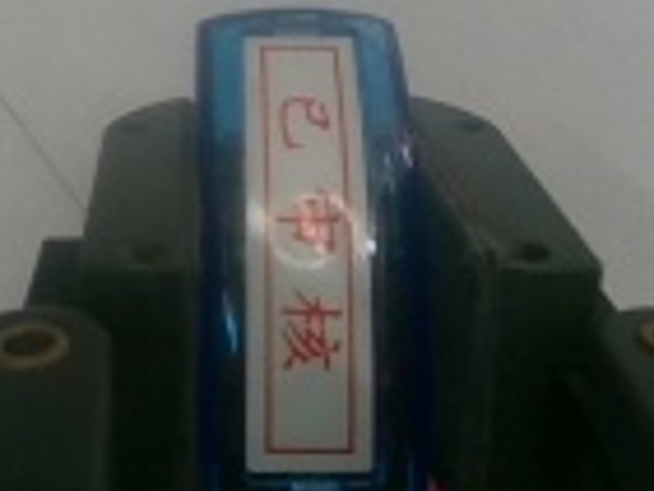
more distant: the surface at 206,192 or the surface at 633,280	surface at 633,280
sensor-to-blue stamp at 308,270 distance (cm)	8.8
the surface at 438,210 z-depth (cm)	8.7
